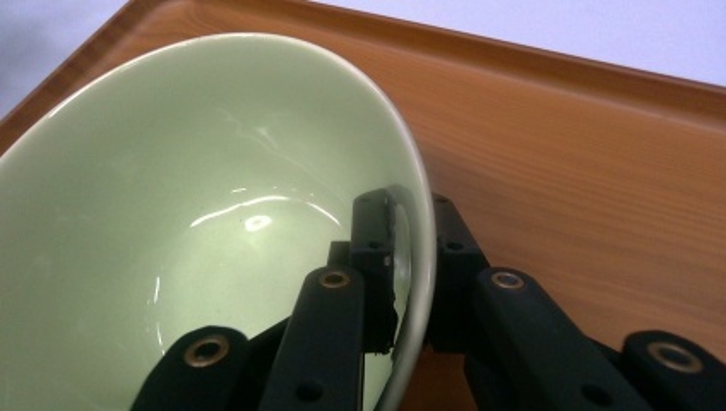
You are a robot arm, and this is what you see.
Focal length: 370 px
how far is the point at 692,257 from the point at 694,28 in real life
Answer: 0.104m
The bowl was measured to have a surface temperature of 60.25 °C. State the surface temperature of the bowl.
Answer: The bowl's surface temperature is 60.25 °C.
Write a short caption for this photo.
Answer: A black robotic gripper grasps the rim of a bowl on a tray.
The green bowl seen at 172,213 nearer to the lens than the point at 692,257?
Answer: no
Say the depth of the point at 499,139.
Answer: 0.148m
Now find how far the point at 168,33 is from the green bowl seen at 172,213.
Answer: 0.133m
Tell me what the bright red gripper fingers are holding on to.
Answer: The gripper fingers are black, not red, and they are holding the rim of a pale green bowl.
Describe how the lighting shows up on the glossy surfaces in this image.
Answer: Overhead light leaves bright white reflections on the inside of the bowl.
